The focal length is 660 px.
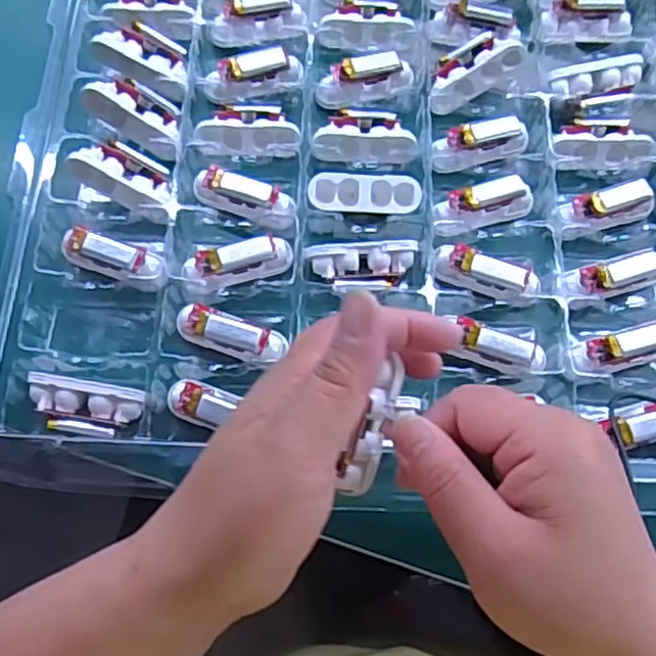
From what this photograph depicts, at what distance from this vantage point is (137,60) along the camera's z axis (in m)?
0.399

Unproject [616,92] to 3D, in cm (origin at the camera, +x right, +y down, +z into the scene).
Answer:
(18.0, -14.7, 41.4)

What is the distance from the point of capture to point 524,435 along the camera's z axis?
23.4 centimetres

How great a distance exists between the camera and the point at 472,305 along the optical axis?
0.368 m

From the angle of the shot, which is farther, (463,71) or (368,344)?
(463,71)

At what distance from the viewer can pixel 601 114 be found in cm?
40.2

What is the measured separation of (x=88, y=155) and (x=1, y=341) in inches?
4.42

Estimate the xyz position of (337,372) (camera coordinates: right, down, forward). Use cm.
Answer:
(0.3, 1.4, 21.4)

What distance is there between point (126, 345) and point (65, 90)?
15.6 centimetres

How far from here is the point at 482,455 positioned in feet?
0.809

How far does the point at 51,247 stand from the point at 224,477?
22.7cm

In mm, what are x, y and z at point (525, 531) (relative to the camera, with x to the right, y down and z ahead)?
(66, 68, 221)

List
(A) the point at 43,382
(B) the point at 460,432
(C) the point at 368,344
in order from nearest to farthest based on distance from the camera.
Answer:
1. (C) the point at 368,344
2. (B) the point at 460,432
3. (A) the point at 43,382

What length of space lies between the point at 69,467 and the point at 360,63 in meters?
0.284

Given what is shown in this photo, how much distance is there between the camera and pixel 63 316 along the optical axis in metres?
0.371

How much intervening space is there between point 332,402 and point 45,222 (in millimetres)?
235

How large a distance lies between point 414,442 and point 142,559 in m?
0.104

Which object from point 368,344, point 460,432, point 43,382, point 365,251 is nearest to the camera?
point 368,344

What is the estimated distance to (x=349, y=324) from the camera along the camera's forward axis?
8.49 inches

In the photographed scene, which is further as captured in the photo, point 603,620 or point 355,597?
point 355,597

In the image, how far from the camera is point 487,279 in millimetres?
364

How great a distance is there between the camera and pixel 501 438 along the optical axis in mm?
239

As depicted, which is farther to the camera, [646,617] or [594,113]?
[594,113]
